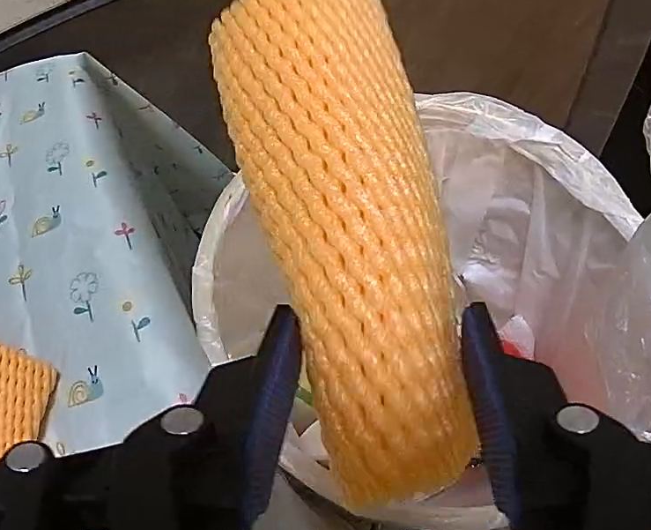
Please report the distance between the lens and the spot at pixel column 77, row 284. A rough figure will do. Reply in plain English.
The depth is 25 cm.
Determine the distance from the spot at pixel column 78, row 397 to the spot at pixel column 380, row 174. A rough figure will do. Reply in plain English.
About 18 cm.
What's the straight distance from the spot at pixel column 241, row 477 over to the spot at pixel column 322, row 107? A rough figure will do. Reply in plain English.
It comes to 8 cm.
Estimate depth: the spot at pixel column 322, row 107. A rough figure will do. Reply in plain English.
About 12 cm from the camera.
Camera-wise, the spot at pixel column 380, row 174 or the spot at pixel column 78, row 397, which is closer? Reply in plain English.
The spot at pixel column 380, row 174, it seems.
